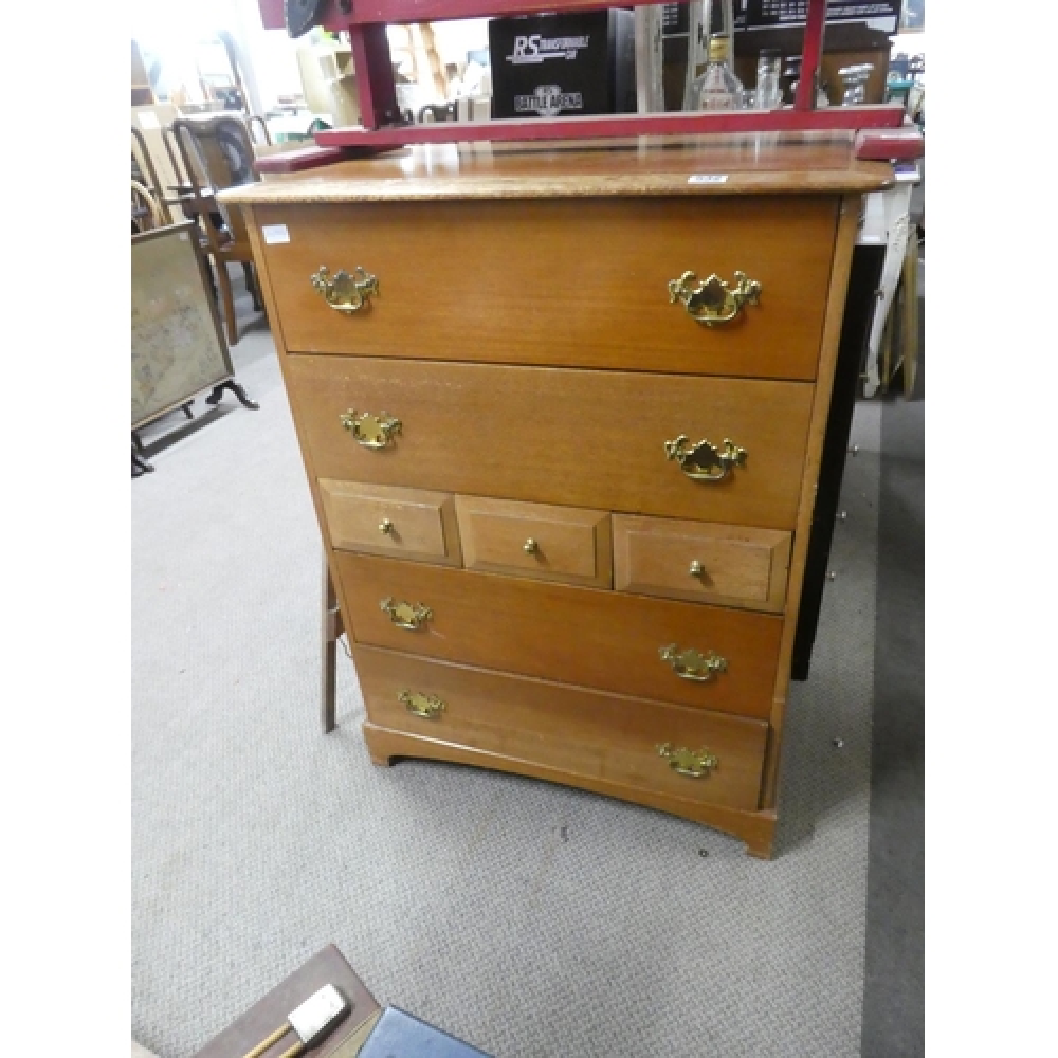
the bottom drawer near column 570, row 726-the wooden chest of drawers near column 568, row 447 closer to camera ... The wooden chest of drawers
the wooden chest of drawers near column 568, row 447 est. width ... 0.73 m
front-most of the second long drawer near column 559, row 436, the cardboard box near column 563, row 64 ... The second long drawer
